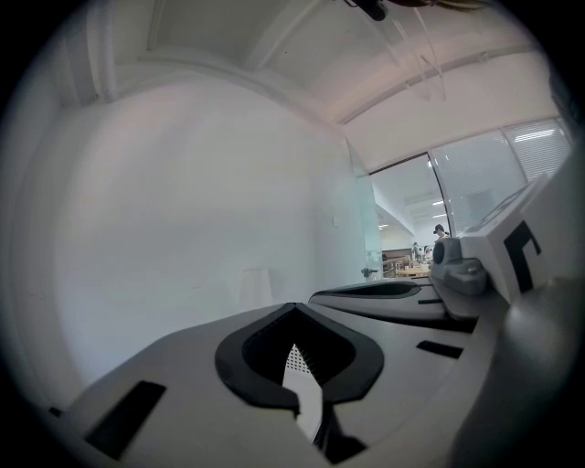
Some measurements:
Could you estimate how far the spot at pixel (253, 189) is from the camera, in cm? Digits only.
77

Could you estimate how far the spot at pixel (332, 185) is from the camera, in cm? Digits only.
128

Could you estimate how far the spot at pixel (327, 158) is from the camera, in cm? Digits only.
132

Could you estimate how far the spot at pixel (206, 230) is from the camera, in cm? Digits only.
59

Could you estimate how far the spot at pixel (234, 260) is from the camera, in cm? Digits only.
66

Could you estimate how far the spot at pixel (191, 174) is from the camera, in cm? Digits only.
57

